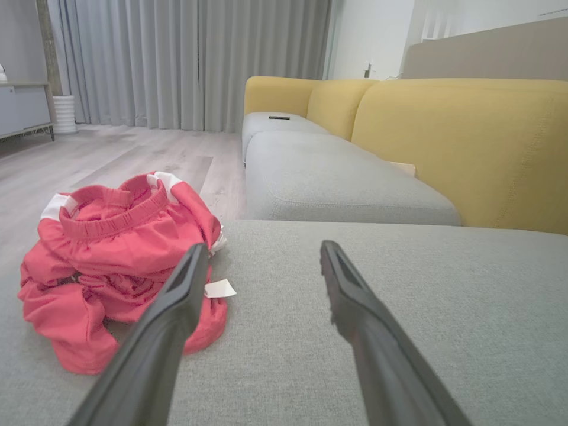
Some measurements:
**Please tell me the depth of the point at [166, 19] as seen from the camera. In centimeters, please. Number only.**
320.9

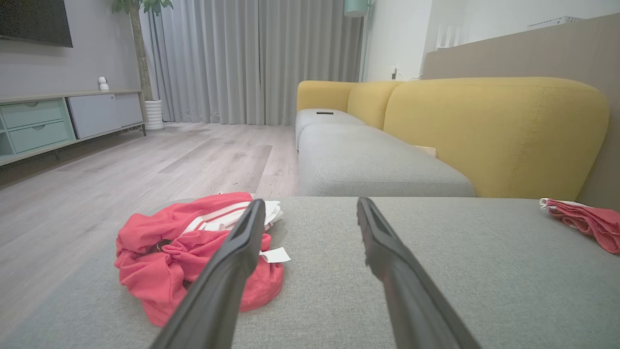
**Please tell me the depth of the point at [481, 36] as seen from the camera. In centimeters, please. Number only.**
153.4

